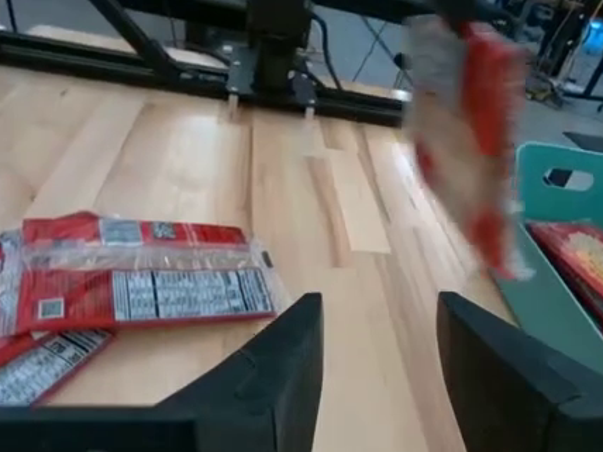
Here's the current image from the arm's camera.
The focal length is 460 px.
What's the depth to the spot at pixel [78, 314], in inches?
11.1 in
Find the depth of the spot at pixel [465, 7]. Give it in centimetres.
20.2 cm
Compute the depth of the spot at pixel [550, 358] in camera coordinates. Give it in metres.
0.068 m
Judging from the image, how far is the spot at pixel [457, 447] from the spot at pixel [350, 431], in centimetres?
7.1 cm
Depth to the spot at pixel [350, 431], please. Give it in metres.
0.280 m
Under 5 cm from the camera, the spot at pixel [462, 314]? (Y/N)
N
